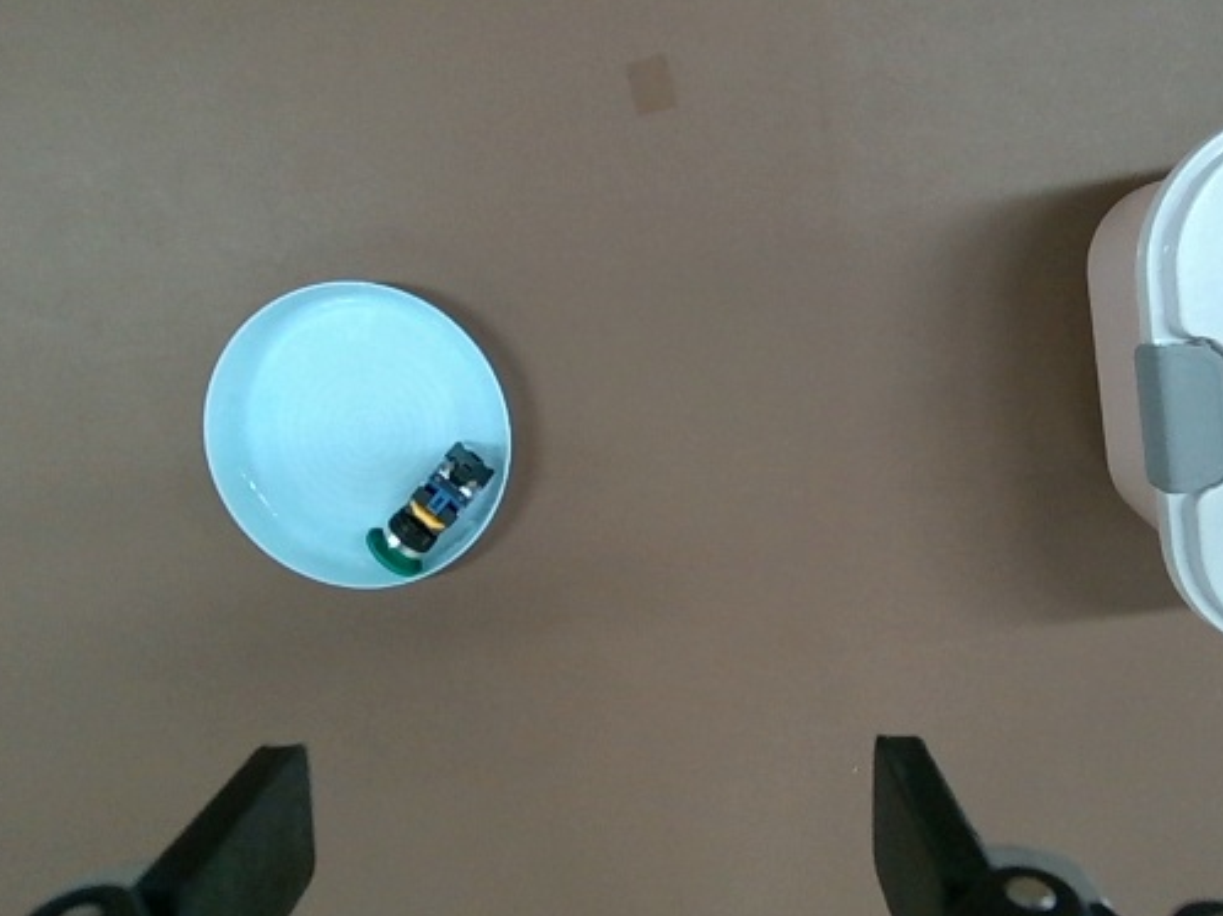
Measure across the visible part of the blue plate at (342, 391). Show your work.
Real span ≈ 18.4 cm
Edge pixels: (357, 283), (357, 588)
Apparent span = 588 - 283 = 305 px
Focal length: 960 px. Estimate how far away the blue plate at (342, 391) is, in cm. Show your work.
Depth = focal length * real span / apparent span = 960 * 18.4 / 305 = 57.9 cm
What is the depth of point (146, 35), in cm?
54.9
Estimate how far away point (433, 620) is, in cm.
59.4
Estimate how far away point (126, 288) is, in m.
0.57
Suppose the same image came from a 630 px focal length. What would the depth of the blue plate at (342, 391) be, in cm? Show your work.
Depth = focal length * real span / apparent span = 630 * 18.4 / 305 = 38.0 cm
